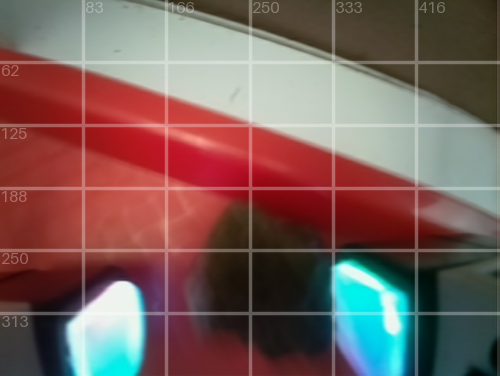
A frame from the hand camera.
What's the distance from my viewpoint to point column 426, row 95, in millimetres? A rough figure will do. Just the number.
92
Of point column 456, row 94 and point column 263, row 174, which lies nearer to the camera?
point column 263, row 174
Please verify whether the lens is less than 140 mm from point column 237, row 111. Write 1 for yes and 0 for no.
1
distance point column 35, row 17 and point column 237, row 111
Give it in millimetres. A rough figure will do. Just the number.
86
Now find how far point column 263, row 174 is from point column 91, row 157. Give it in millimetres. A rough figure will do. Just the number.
53
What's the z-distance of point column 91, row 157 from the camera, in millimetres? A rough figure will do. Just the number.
77
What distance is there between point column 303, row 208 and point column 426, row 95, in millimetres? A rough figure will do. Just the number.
72
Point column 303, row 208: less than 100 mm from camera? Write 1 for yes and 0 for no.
1
